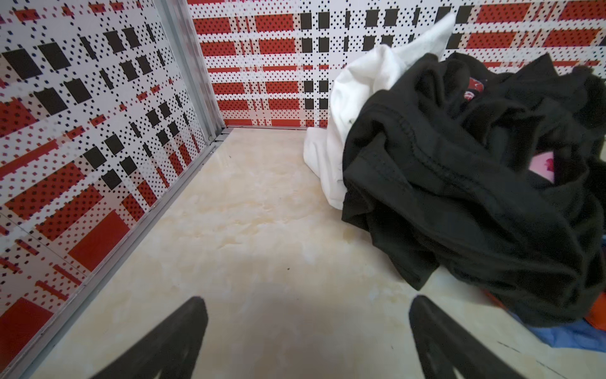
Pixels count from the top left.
Prompt: Quick one: depth of the spot at pixel 384,344? In cm, please.
Response: 17.2 cm

Prompt: Of the spot at pixel 289,250 and the spot at pixel 450,331, which sits deeper in the scene?
Response: The spot at pixel 289,250

Prompt: I need the actual distance from the spot at pixel 114,296 to the spot at pixel 72,180, not the on-screen one. In cm, please.
Response: 15.0 cm

Prompt: How far back from the lens is the spot at pixel 190,97? In cm, please.
Response: 44.0 cm

Prompt: For this image, is the camera closer to the spot at pixel 114,296 or not, when compared with the spot at pixel 72,180? Yes or no?
Response: Yes

Prompt: Now find how far the spot at pixel 450,331 is from the spot at pixel 384,344. In cm, please.
Response: 12.7 cm

